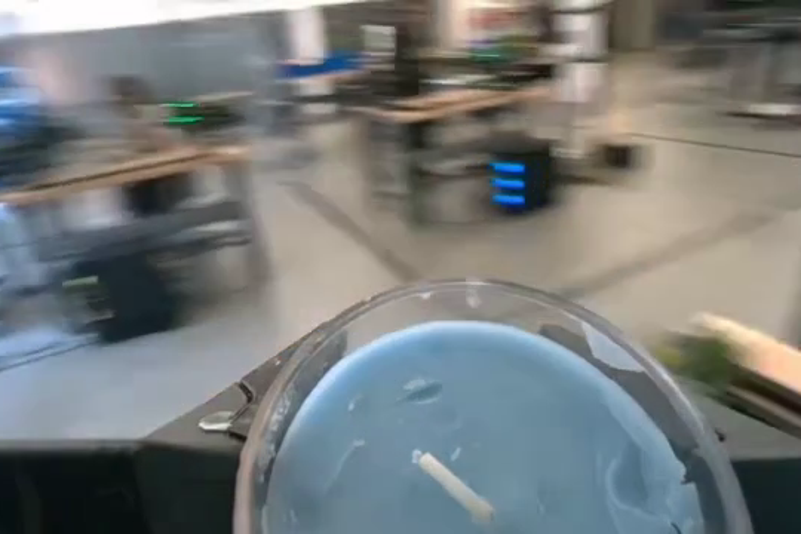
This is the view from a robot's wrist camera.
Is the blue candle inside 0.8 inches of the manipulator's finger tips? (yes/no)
no

